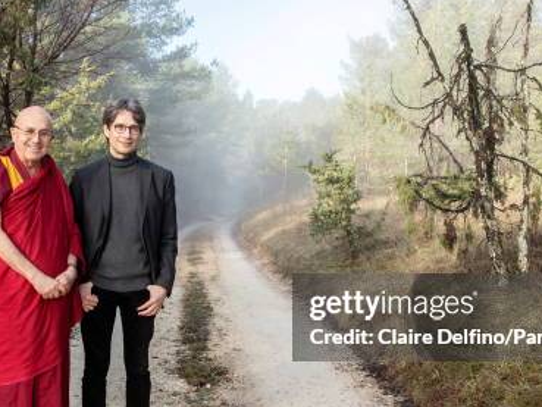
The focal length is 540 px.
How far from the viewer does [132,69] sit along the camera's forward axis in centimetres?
2528

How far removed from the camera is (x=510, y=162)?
6637 millimetres

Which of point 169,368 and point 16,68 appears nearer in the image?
point 169,368

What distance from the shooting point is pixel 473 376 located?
4854 millimetres

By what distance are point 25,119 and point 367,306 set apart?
597cm

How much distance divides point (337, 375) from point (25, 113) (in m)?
4.07

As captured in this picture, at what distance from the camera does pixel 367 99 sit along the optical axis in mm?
28847

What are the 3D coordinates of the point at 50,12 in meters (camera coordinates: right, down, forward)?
(-2.79, -2.42, 6.71)

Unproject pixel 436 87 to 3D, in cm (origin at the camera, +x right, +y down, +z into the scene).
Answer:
(718, -506, 2494)

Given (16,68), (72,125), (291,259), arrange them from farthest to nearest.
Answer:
1. (291,259)
2. (72,125)
3. (16,68)

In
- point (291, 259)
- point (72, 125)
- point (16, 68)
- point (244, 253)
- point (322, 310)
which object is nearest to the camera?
point (16, 68)

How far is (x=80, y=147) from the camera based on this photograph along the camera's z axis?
31.6 ft

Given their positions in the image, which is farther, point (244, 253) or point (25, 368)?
point (244, 253)

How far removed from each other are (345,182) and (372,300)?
151 inches

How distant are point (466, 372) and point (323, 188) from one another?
706 centimetres

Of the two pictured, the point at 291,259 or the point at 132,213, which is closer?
the point at 132,213

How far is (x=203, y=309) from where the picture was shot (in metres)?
8.63

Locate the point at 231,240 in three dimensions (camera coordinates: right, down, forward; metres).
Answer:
(-1.77, 1.62, 23.84)

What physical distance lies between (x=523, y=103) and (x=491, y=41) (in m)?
0.73

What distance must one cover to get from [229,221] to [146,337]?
38568 millimetres

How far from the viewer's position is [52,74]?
7405 millimetres

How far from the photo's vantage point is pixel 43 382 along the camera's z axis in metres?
3.01

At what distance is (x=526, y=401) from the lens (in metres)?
4.19
